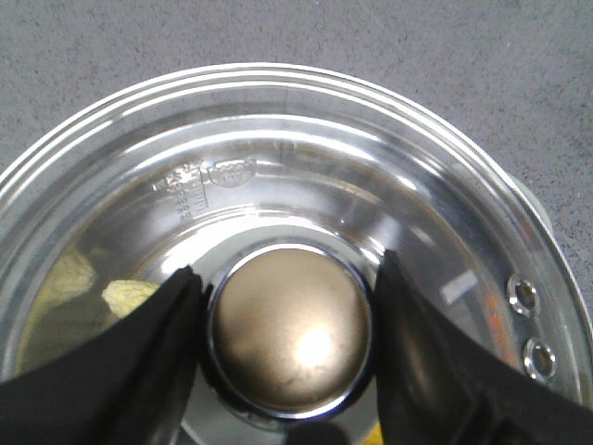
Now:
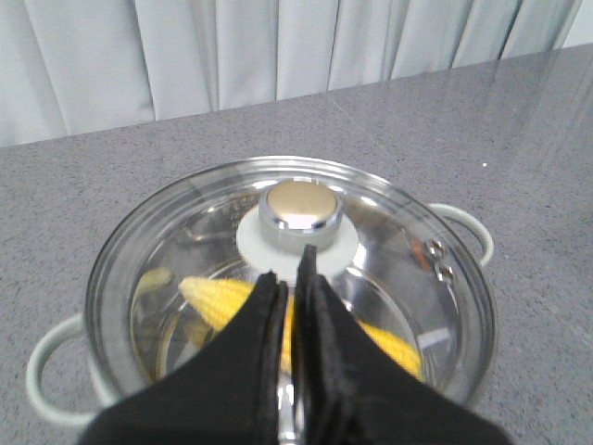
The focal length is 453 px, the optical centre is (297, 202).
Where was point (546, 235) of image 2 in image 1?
[579, 150]
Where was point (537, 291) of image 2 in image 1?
[565, 232]
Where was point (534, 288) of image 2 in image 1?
[561, 229]
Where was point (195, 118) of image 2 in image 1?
out of view
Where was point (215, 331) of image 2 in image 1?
hidden
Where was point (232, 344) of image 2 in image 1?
on the gripper
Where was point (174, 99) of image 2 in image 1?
out of view
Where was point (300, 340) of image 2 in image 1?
on the gripper
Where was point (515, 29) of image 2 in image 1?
out of view
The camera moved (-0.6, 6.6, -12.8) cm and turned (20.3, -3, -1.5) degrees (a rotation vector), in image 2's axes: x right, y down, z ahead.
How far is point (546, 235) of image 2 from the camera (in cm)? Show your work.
In image 1: (579, 150)
Lens distortion: small
With the camera's turn undone = (579, 150) rotated by (-20.3, 3, 1.5) degrees = (620, 322)
Shift in y = 322 - 235 = 87 px
Pixels from centre = 322 - 202 = 120 px
Depth = (focal length * move down - pixels from centre * move ahead) / shift = (453 * 6.6 - 120 * (-12.8)) / 87 = (2989.8 - (-1536)) / 87 = 4525.8 / 87 = 52.0 cm
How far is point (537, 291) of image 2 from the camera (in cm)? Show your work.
In image 1: (565, 232)
Lens distortion: small
With the camera's turn undone = (565, 232) rotated by (-20.3, 3, 1.5) degrees = (624, 418)
Shift in y = 418 - 291 = 127 px
Pixels from centre = 418 - 202 = 216 px
Depth = (focal length * move down - pixels from centre * move ahead) / shift = (453 * 6.6 - 216 * (-12.8)) / 127 = (2989.8 - (-2764.8)) / 127 = 5754.6 / 127 = 45.3 cm
